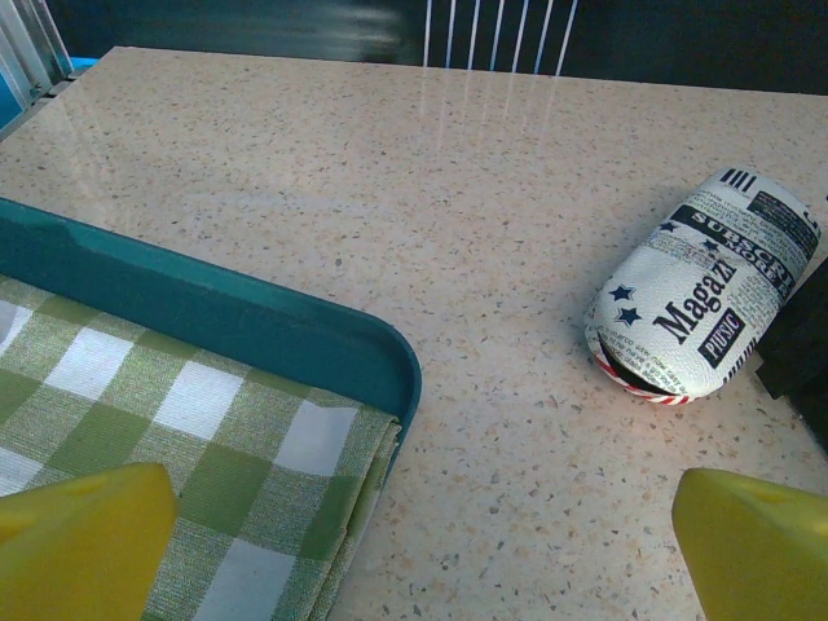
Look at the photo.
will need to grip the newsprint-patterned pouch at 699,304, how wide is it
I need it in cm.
5.7cm
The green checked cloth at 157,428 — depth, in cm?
17.4cm
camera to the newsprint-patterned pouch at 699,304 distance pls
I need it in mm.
190mm
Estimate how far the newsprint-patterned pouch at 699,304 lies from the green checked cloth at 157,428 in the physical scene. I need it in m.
0.203m
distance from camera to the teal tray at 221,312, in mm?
217mm
